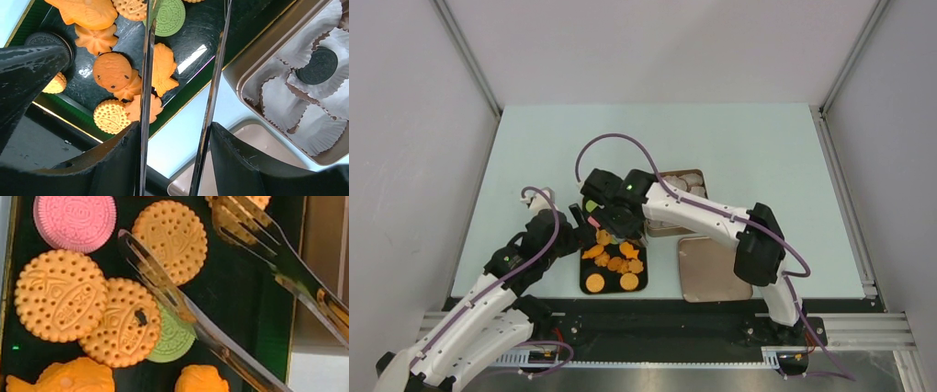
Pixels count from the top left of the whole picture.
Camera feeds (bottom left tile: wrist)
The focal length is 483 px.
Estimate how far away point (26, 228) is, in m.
0.256
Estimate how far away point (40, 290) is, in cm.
24.5
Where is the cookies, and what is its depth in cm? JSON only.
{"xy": [125, 324], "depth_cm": 26.0}
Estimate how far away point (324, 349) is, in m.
0.298
